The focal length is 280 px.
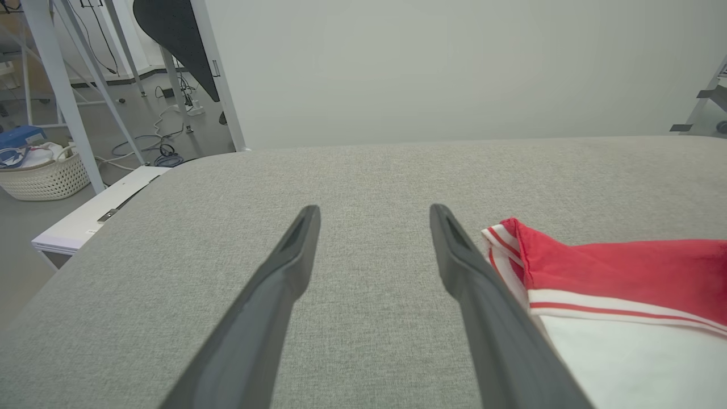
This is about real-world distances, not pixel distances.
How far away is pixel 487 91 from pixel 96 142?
187.4cm

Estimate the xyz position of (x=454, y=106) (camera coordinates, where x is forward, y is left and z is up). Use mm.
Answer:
(657, -220, 211)

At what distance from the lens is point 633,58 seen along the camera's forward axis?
0.588 metres

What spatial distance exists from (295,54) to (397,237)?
50.4 cm

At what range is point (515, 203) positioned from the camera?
11.82 inches

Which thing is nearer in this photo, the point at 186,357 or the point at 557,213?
the point at 186,357

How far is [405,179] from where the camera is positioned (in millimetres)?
349

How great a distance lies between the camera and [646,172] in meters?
0.348

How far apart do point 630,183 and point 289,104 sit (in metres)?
0.632

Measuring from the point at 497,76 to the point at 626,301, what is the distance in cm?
55.8

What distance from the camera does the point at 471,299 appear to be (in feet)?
0.239

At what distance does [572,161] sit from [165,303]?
19.71 inches

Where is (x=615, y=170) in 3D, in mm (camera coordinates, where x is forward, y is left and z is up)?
(354, -335, 32)

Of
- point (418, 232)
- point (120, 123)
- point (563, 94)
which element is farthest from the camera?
point (120, 123)

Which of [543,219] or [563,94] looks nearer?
[543,219]

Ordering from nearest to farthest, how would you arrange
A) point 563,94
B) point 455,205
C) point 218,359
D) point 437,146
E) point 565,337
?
point 218,359, point 565,337, point 455,205, point 437,146, point 563,94

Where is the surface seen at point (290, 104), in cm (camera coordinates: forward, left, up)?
(65.5, 17.0, 21.5)

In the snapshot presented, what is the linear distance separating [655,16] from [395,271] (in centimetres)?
79.5

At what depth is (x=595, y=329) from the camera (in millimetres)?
179

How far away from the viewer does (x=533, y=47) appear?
0.579 meters

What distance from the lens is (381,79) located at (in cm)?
62.2

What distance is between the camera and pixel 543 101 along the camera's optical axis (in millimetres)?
649

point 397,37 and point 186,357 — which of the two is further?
point 397,37
